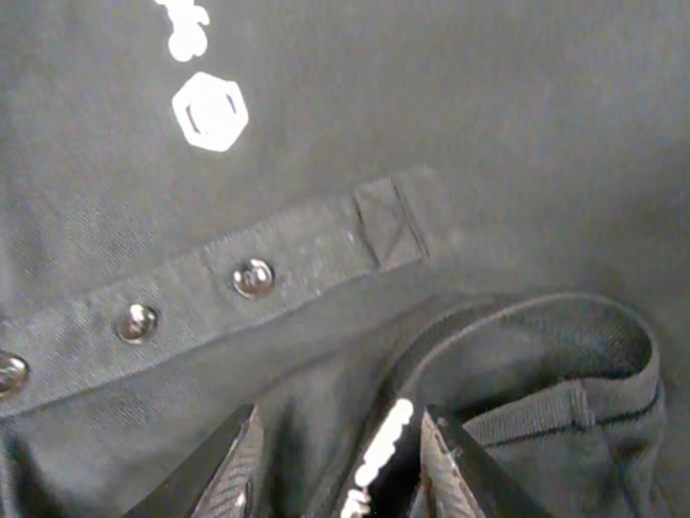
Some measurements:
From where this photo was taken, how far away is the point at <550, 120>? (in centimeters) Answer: 15.1
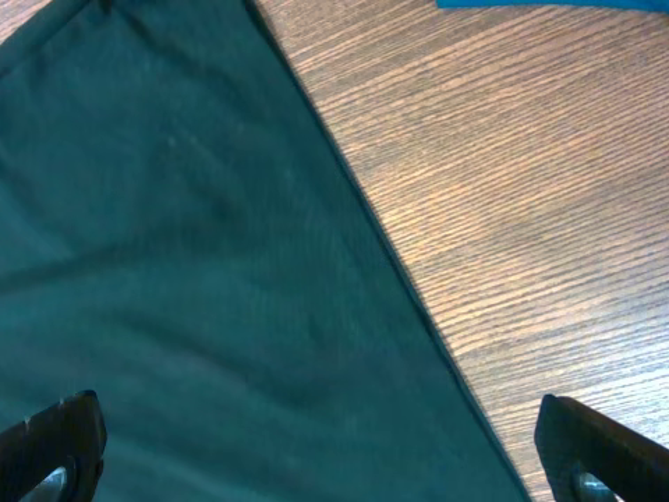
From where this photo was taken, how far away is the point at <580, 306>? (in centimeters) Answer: 20.9
